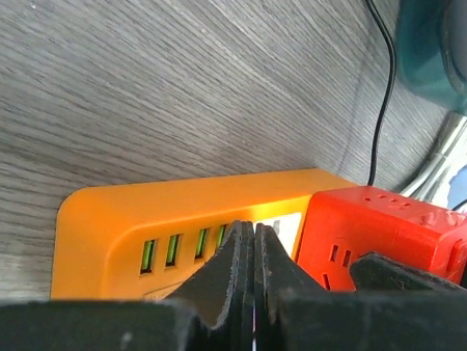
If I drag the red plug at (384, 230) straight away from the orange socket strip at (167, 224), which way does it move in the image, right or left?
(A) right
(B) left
A
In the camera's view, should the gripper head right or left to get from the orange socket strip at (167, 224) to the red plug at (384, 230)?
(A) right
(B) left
A
